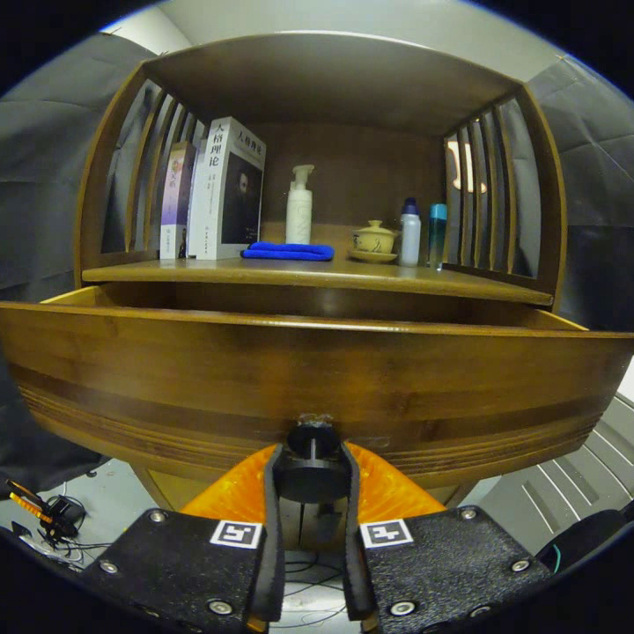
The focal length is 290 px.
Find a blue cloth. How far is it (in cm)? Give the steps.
Location: (261, 249)
Edges: (246, 249), (334, 253)
Apparent size = √((334 - 246)² + (253 - 249)²) = 88 px
Physical size ≈ 13.5 cm
Depth = focal length × physical size / apparent size = 290 × 13.5 / 88 = 44.5 cm
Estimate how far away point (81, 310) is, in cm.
13.0
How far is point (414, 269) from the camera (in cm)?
37.5
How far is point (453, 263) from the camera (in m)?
0.49
